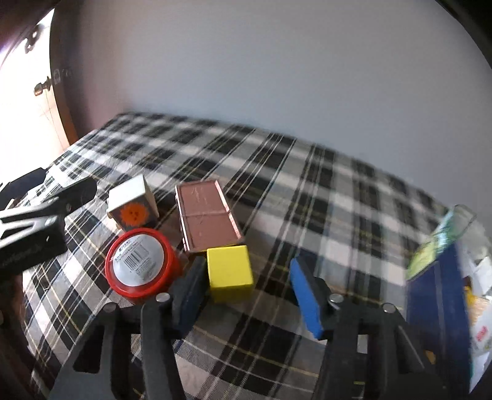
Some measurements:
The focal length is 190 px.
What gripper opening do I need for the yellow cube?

Roughly 1.0 in.

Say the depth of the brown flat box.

Roughly 5.7 in from the viewpoint.

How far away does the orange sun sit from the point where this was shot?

Its depth is about 5.3 in.

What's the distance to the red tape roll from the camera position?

It's about 4.1 in away.

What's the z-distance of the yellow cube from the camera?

Its depth is about 4.0 in.

